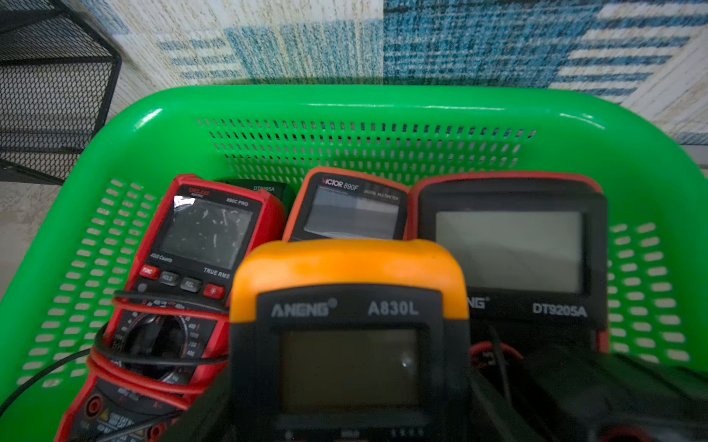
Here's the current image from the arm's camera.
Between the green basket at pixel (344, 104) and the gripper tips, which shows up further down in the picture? the gripper tips
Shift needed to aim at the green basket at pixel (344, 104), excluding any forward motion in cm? left by 0.5 cm / up by 7.8 cm
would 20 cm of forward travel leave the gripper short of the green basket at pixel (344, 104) no
